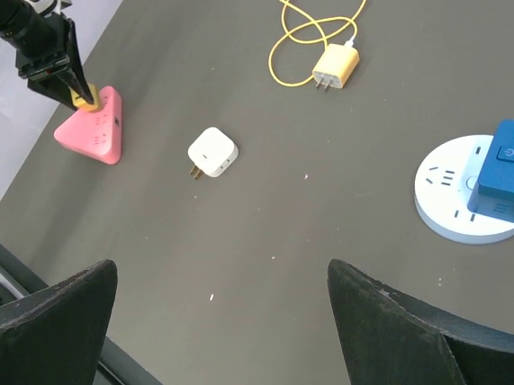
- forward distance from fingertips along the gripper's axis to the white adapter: 30.3cm.
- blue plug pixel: (502, 171)
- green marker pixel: Not in frame.
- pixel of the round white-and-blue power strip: (455, 202)
